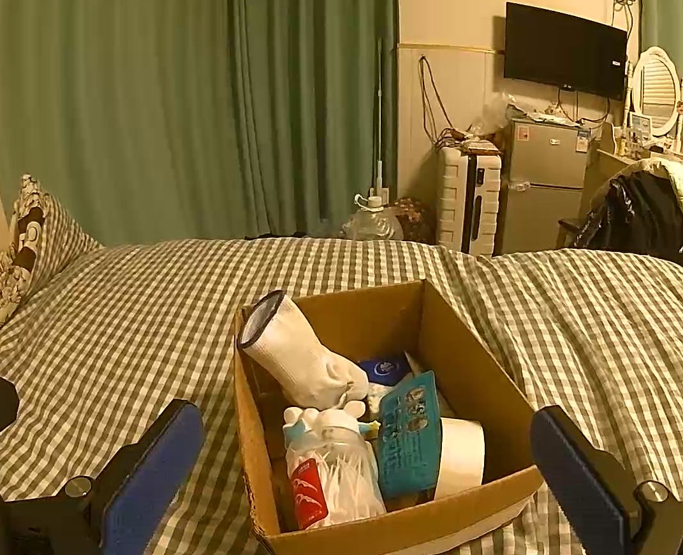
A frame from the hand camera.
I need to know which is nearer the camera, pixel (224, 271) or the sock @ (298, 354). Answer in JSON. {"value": "sock @ (298, 354)"}
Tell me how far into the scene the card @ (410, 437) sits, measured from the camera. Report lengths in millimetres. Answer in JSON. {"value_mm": 285}
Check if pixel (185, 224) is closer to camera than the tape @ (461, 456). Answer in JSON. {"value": false}
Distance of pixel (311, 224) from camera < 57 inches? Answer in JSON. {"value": false}
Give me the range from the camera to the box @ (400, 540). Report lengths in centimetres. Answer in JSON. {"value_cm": 19.0}
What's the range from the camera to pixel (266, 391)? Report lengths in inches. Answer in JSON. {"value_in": 14.2}
